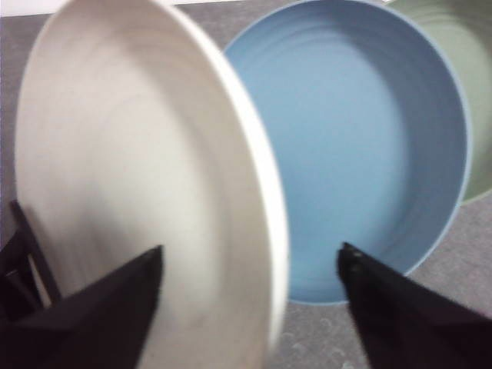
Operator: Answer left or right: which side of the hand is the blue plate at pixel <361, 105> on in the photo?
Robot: right
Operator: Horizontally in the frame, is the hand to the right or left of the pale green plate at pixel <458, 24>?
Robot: left
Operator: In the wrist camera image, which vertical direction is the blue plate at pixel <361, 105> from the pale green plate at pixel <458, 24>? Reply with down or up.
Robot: down
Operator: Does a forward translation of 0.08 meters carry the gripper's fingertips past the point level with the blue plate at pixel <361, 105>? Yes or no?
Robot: No.
